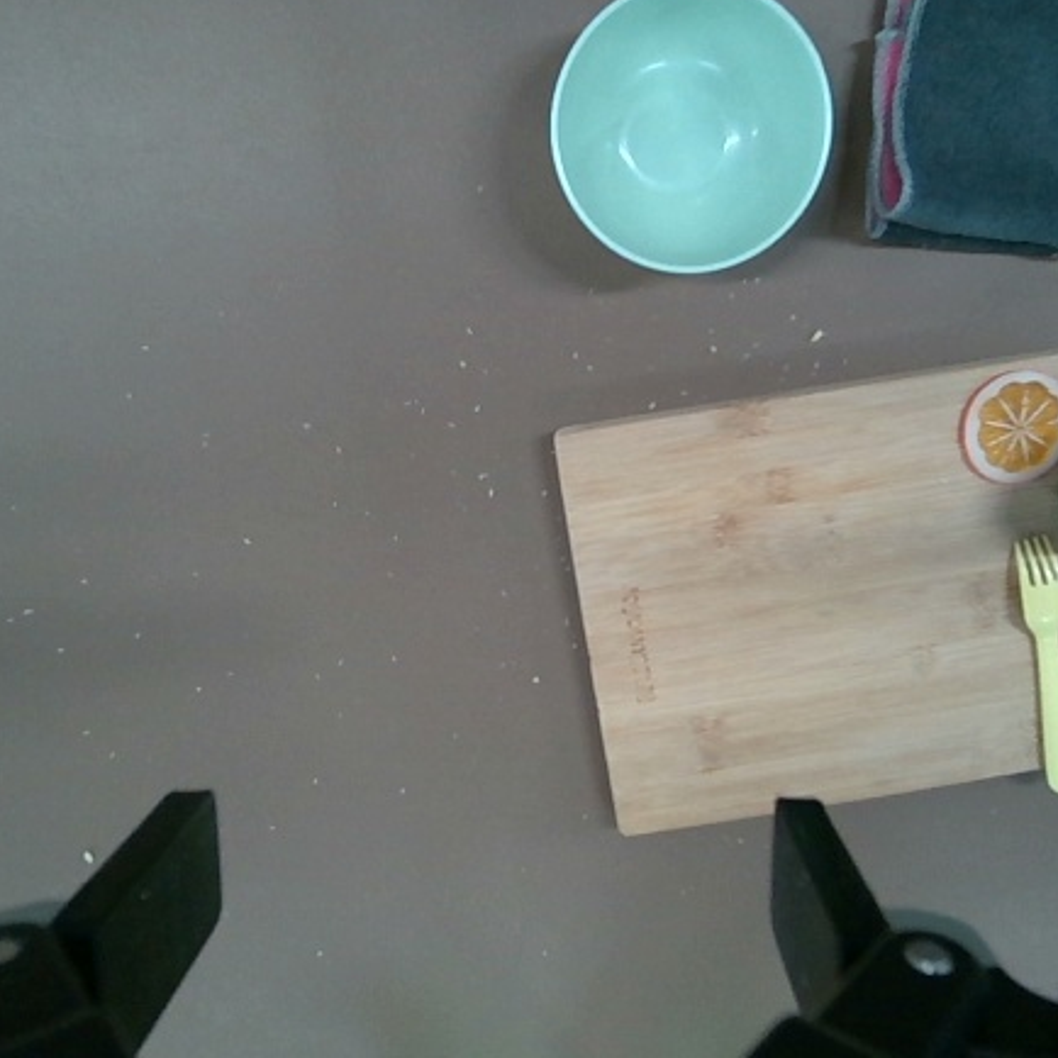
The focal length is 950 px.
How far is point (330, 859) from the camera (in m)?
0.551
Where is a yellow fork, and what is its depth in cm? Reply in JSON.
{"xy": [1044, 588], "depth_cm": 49.3}
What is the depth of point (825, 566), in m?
0.496
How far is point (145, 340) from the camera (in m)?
0.468
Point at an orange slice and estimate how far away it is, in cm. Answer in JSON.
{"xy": [1017, 418], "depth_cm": 47.5}
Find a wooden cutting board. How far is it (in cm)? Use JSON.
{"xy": [795, 576], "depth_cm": 49.7}
